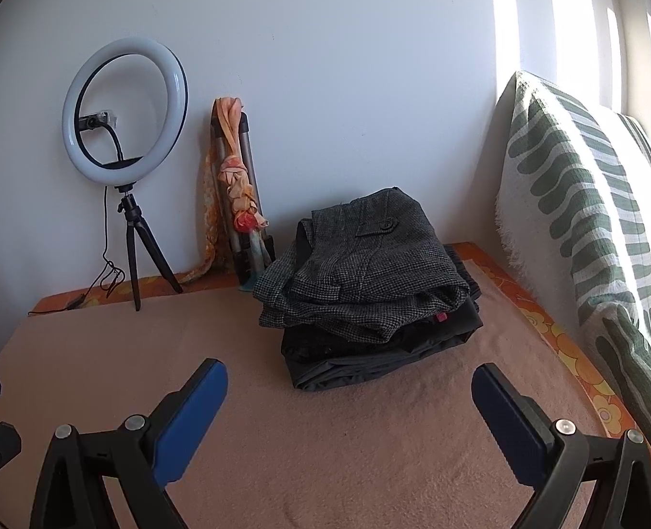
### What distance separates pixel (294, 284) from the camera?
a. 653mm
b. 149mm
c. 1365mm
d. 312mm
d. 312mm

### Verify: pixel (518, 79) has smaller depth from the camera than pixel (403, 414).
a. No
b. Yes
a. No

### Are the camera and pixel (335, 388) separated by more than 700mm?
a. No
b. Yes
a. No

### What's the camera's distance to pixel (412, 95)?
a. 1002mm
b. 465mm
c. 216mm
b. 465mm

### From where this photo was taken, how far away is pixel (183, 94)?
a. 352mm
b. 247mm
a. 352mm

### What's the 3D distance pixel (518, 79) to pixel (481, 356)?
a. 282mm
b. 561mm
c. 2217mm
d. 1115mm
b. 561mm

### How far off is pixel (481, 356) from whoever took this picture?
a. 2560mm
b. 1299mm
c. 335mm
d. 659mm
c. 335mm

